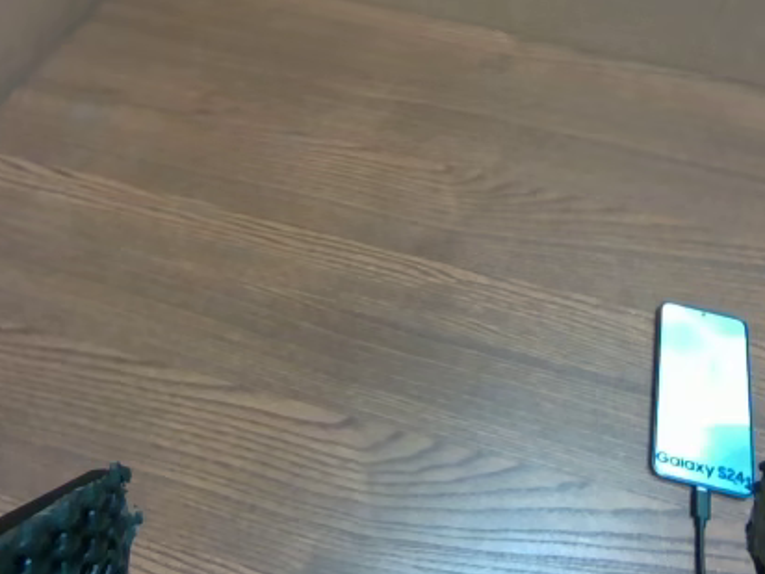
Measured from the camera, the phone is 0.45 meters away.
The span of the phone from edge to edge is 0.08 meters.
